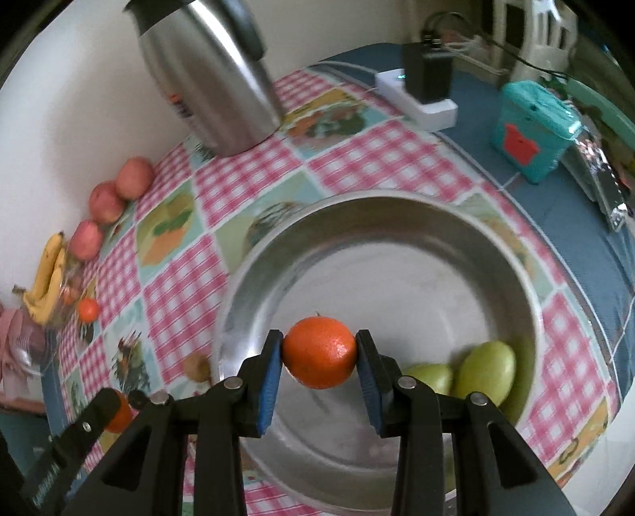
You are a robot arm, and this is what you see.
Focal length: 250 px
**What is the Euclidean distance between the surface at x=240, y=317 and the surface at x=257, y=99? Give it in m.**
I get 0.247 meters.

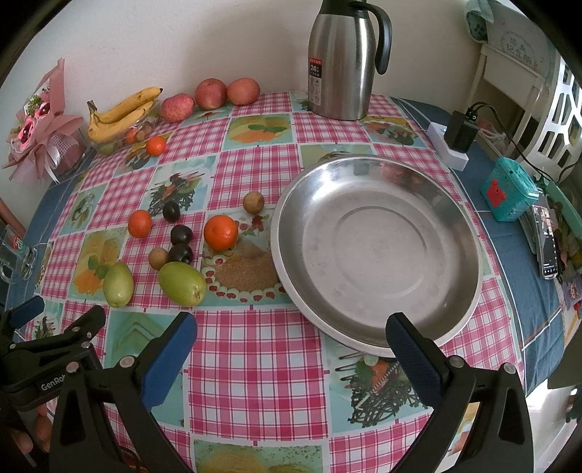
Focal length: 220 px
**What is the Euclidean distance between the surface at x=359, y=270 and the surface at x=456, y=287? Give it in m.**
I get 0.115 meters.

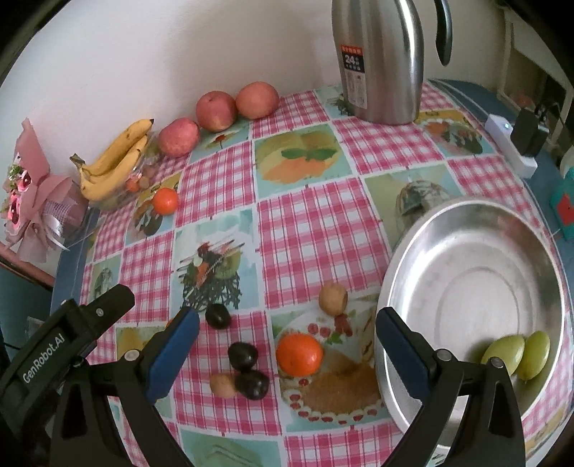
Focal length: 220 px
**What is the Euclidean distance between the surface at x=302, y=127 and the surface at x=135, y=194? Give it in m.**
I get 0.335 meters.

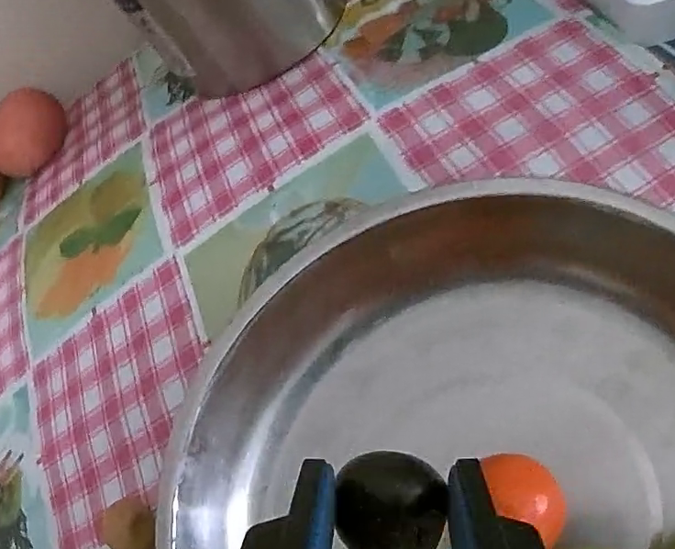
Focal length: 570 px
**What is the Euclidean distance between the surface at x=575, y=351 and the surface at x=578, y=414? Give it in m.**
I get 0.023 meters.

